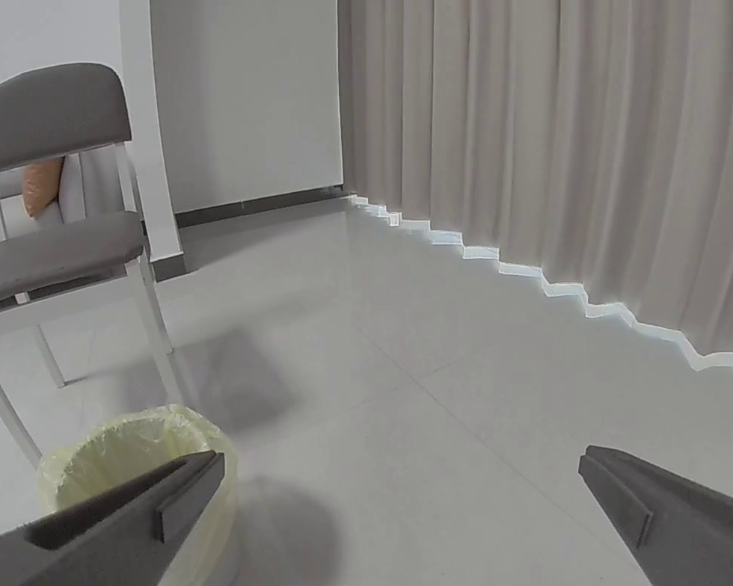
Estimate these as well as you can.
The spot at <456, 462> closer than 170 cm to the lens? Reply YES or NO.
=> YES
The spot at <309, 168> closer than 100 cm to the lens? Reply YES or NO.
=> NO
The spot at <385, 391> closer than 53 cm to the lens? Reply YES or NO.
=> NO
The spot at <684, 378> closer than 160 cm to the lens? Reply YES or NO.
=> YES
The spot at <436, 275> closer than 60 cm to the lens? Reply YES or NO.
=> NO
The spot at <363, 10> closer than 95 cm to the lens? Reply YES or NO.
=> NO
